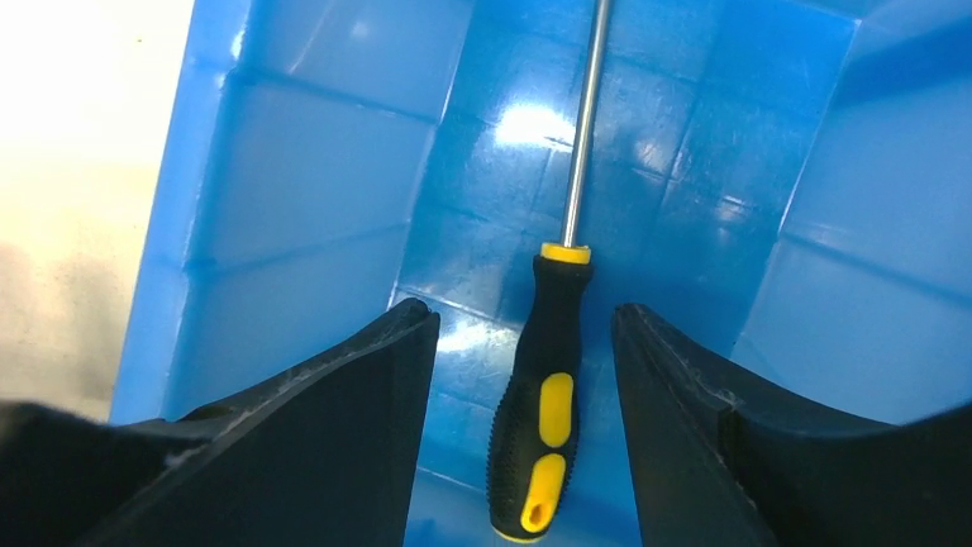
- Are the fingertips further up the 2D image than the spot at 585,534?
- Yes.
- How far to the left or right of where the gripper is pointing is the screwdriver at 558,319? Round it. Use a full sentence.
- The lateral move that lines the hand up with the screwdriver at 558,319 is 1cm right.
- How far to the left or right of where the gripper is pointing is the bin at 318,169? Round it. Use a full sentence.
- The lateral move that lines the hand up with the bin at 318,169 is 5cm left.
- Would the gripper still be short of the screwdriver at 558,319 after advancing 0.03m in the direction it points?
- no
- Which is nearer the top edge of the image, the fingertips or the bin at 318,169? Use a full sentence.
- The bin at 318,169 is closer to the top edge than the fingertips.
